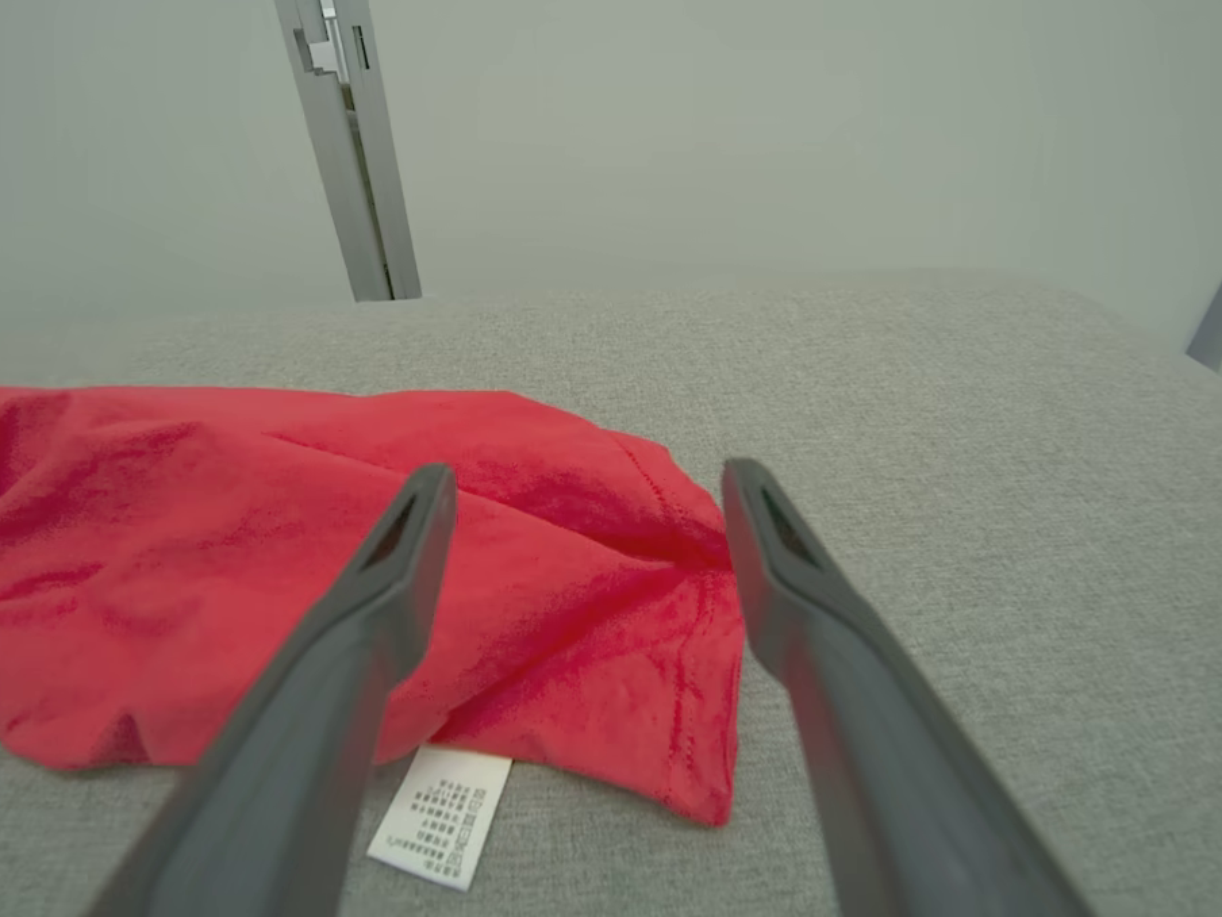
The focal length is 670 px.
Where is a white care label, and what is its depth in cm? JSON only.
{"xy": [440, 816], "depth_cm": 16.4}
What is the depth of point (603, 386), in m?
0.315
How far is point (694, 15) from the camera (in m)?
0.592
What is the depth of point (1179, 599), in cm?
20.8
